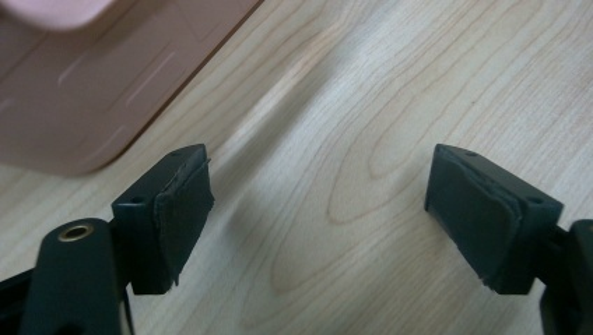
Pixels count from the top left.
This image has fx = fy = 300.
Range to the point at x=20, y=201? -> About 12.5 cm.
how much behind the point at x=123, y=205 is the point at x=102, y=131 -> About 4.4 cm.
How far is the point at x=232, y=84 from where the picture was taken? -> About 12.9 cm.
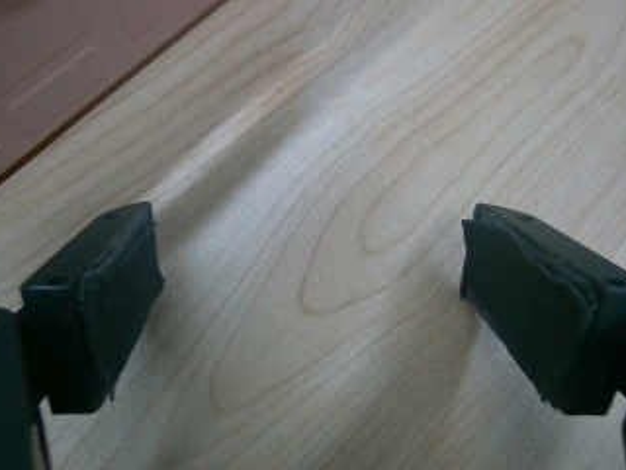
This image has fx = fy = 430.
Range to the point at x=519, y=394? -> About 10.0 cm.
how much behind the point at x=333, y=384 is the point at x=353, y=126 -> About 2.7 cm.
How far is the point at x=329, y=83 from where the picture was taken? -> About 12.9 cm.
